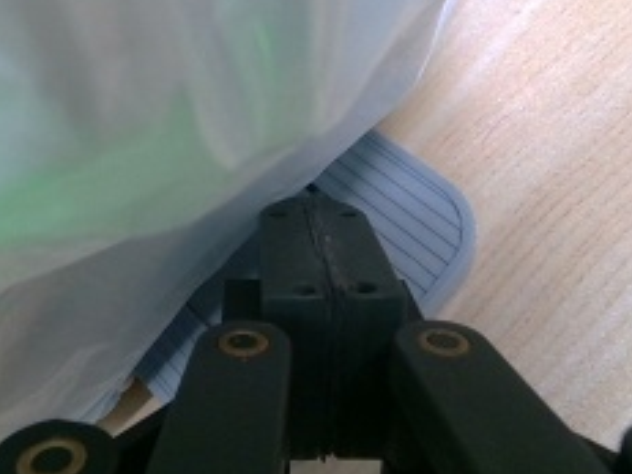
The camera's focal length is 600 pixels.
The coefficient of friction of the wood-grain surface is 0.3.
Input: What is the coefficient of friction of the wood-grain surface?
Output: The coefficient of friction of the wood-grain surface is 0.3.
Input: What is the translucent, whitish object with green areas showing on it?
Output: A plastic bag or wrapper.
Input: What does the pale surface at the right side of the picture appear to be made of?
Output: It appears to be made of wood or a wood-effect laminate.
Input: Find the depth of the spot at [411, 215].
Output: 11.8 centimetres
Input: Which one is more in the foreground, the surface at [387, 439] or the surface at [616, 135]?
Output: the surface at [387, 439]
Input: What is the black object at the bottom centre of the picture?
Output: A gripper with closed jaws.
